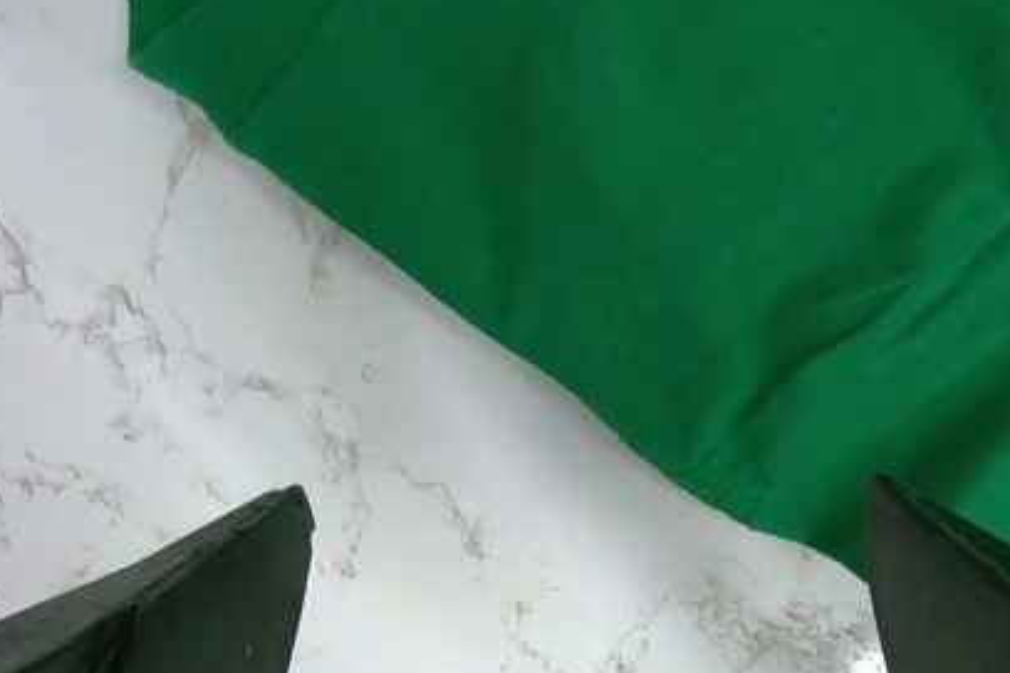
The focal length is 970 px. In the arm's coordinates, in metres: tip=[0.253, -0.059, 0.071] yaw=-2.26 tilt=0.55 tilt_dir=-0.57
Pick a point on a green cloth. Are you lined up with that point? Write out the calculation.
Green cloth: pixel (912, 134)
Spot straight below the gripper: (606, 387)
Gap right in the image ≈ 0.059 m
Gap up in the image ≈ 0.051 m
Image right, in the arm's axes = (cos(yaw), sin(yaw)) = (cos(-2.26), sin(-2.26)) = (-0.636, -0.772)
Image up, in the arm's axes = (-sin(yaw), cos(yaw)) = (0.772, -0.636)
Move = gap right * image right + gap up * image up = 0.059 * (-0.636, -0.772) + 0.051 * (0.772, -0.636) = (0.002, -0.078) m
New position = tip + move = (0.253, -0.059) + (0.002, -0.078) = (0.255, -0.137) m
Distance to move = sqrt(0.002^2 + (-0.078)^2) = 0.078 m
Lined up (within 0.02 m)? 0.078 >= 0.02, so no
